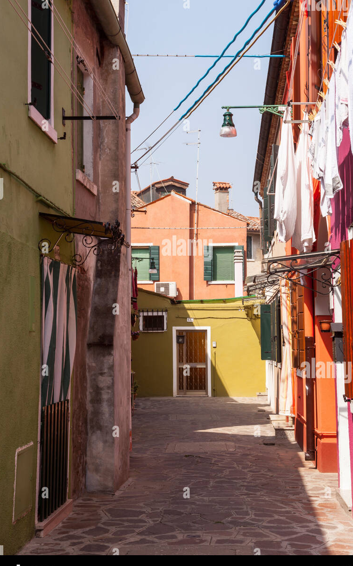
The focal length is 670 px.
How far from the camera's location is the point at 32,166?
263 inches

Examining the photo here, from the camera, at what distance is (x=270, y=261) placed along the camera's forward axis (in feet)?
29.9

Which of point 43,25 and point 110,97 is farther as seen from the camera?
point 110,97

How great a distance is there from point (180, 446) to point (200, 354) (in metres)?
13.2

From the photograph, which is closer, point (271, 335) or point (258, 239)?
point (271, 335)

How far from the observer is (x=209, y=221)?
29.8 meters

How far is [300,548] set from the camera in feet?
21.6

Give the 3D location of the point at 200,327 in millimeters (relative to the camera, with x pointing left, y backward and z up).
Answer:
(-956, -26464, -1768)

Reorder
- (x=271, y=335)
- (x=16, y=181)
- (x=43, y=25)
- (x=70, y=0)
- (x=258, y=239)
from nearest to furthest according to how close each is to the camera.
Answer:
(x=16, y=181) → (x=43, y=25) → (x=70, y=0) → (x=271, y=335) → (x=258, y=239)

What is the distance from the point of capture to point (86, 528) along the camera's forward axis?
24.5 ft

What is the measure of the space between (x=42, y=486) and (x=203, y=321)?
773 inches

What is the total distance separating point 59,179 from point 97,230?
0.75 meters

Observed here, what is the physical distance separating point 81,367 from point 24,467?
9.77 ft

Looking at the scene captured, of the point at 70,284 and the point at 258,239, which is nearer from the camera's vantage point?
the point at 70,284

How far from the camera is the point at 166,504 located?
28.5ft

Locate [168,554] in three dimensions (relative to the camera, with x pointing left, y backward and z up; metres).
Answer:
(0.08, -6.43, -2.60)

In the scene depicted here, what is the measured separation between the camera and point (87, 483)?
936 centimetres

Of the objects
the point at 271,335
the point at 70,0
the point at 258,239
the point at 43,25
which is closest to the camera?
the point at 43,25

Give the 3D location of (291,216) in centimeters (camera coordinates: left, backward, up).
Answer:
(-168, -969, 97)

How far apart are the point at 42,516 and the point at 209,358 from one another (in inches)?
757

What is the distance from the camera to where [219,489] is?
952 centimetres

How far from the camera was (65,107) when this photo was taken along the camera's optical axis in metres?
8.19

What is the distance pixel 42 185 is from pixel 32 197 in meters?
0.41
